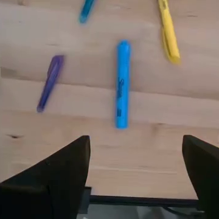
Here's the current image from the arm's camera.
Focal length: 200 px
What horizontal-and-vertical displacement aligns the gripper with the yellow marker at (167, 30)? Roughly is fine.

Approximately 49 mm right and 67 mm up.

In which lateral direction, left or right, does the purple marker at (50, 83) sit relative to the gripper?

Left!

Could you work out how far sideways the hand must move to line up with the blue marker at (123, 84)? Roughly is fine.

It comes to 7 mm left.

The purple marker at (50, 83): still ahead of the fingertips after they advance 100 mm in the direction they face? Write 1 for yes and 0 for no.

1

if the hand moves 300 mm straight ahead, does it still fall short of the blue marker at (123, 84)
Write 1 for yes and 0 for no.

0

